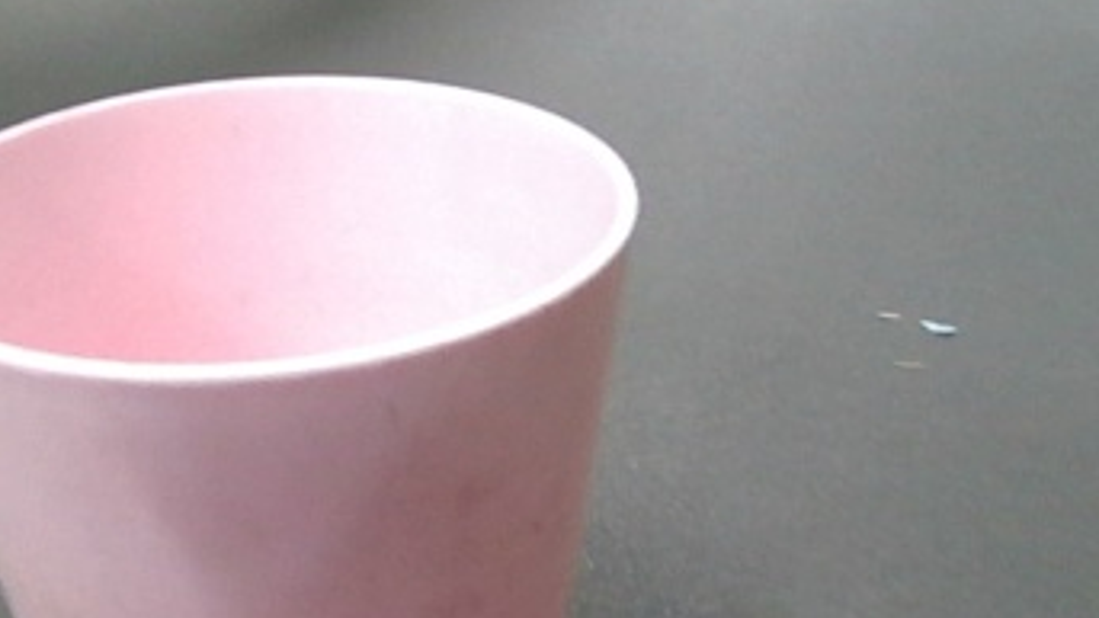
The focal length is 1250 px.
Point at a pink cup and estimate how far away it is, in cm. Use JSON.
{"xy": [286, 558], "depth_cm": 10.8}
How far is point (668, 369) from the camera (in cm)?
25.5
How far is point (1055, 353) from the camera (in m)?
0.261
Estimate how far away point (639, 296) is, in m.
0.285
